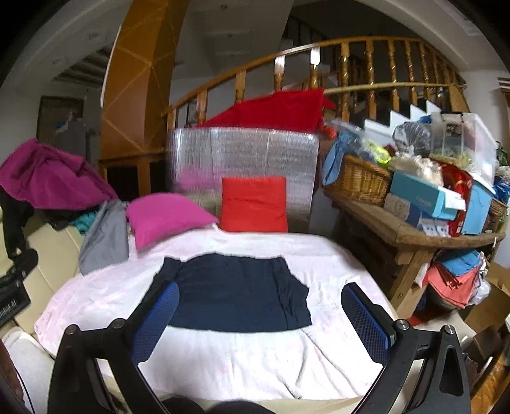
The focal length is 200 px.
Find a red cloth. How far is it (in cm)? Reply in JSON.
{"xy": [254, 204], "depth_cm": 112.7}
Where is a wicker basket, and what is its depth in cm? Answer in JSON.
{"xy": [363, 182], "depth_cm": 80.7}
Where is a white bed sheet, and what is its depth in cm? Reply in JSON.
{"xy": [319, 361], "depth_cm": 36.9}
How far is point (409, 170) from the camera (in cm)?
63.1
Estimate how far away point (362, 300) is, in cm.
8.6
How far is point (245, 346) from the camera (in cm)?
41.2
